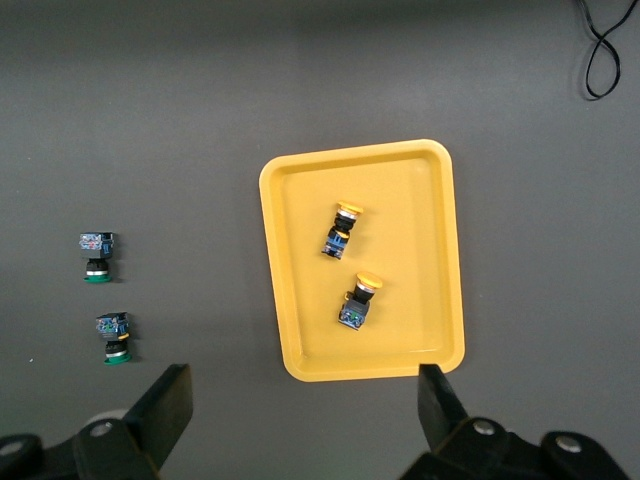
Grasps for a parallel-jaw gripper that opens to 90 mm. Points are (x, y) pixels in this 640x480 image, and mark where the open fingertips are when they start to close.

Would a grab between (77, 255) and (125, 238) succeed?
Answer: Yes

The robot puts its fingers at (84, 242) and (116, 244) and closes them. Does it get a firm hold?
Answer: Yes

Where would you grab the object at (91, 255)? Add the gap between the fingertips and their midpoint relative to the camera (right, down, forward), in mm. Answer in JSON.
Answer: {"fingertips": [[78, 253], [124, 255]], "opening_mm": 79, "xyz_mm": [-353, 21, 612]}

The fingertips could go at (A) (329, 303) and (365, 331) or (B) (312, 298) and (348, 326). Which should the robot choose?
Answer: A

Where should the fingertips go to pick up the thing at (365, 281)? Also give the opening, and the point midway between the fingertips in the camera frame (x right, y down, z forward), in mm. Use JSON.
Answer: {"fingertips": [[340, 289], [376, 305]], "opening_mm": 59, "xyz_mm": [53, 83, 576]}

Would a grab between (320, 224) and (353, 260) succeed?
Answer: Yes

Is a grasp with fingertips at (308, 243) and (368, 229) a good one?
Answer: Yes

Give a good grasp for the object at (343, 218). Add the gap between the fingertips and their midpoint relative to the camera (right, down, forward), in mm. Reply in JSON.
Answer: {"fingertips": [[326, 222], [357, 235]], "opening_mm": 48, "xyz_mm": [28, -18, 562]}

